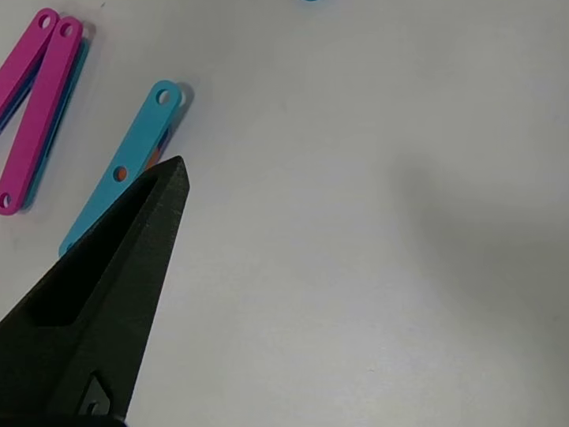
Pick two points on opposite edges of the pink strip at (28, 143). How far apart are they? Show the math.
Real size ≈ 12.8 cm
Opposite edges: (4, 214), (72, 18)
Apparent size = √((72 − 4)² + (214 − 18)²) = 207 px
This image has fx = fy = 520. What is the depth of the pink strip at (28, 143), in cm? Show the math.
Depth = focal length × real size / apparent size = 520 × 12.8 / 207 = 32.2 cm
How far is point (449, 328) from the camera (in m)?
0.23
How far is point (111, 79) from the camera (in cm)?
31.7
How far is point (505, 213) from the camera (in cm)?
23.9
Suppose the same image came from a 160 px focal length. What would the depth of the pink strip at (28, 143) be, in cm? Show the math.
Depth = focal length × real size / apparent size = 160 × 12.8 / 207 = 9.9 cm
